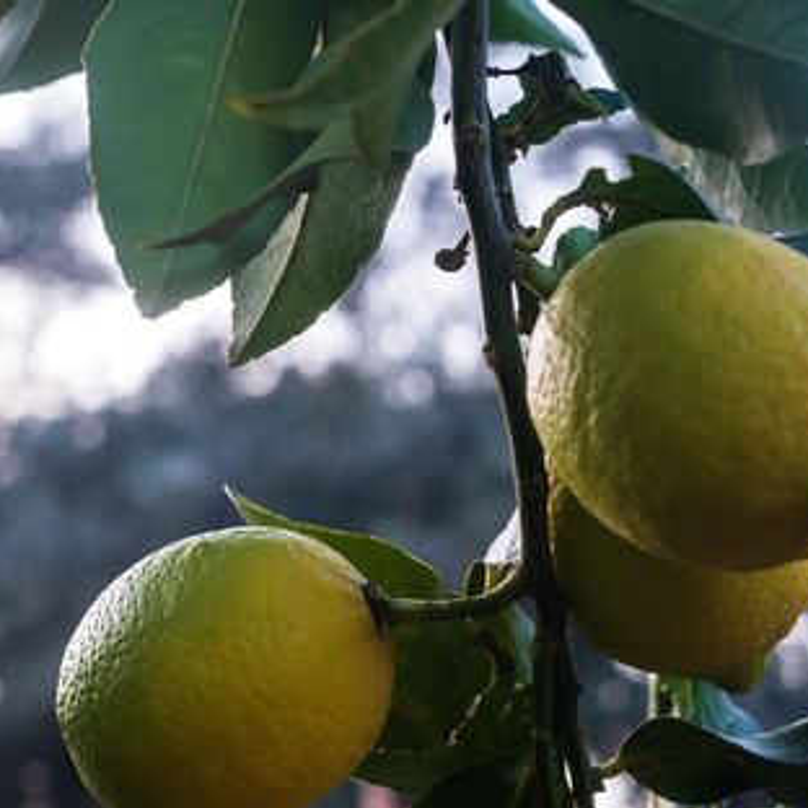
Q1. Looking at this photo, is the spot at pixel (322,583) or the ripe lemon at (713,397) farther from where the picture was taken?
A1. The spot at pixel (322,583).

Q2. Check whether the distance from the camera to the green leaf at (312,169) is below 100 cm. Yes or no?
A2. Yes.

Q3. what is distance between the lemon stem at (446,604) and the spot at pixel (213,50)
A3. 15.6 cm.

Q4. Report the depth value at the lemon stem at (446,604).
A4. 57.5 cm.

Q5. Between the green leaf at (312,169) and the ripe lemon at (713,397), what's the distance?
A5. 9.7 cm.

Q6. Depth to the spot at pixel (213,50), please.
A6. 64.1 cm.

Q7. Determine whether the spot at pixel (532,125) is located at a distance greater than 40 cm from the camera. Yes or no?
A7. Yes.

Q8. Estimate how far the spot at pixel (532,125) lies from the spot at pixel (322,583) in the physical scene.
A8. 13.1 cm.

